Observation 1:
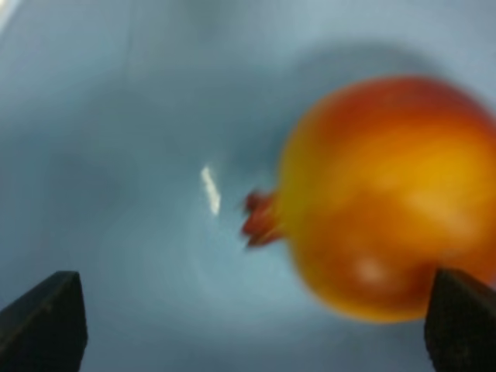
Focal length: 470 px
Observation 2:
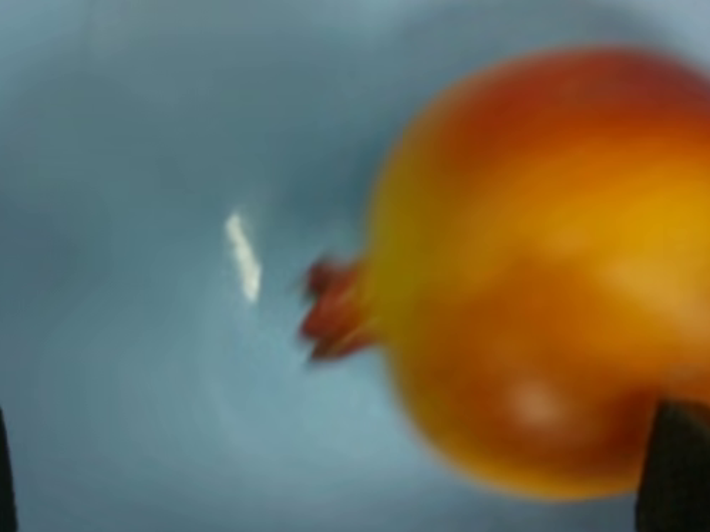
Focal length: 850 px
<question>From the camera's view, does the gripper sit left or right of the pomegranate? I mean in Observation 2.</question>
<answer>left</answer>
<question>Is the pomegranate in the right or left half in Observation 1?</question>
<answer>right</answer>
